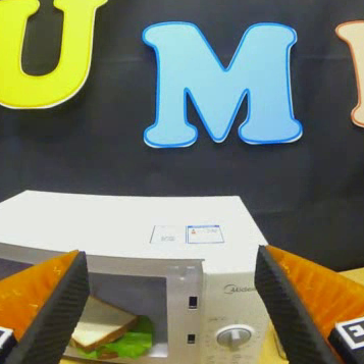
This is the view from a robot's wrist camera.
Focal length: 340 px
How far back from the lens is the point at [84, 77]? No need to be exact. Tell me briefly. The point at [84, 77] sits 25 inches from the camera.
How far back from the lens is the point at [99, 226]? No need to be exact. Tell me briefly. The point at [99, 226] sits 17 inches from the camera.
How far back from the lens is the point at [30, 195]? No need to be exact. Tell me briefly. The point at [30, 195] sits 24 inches from the camera.
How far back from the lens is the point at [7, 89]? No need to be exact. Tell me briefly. The point at [7, 89] sits 25 inches from the camera.
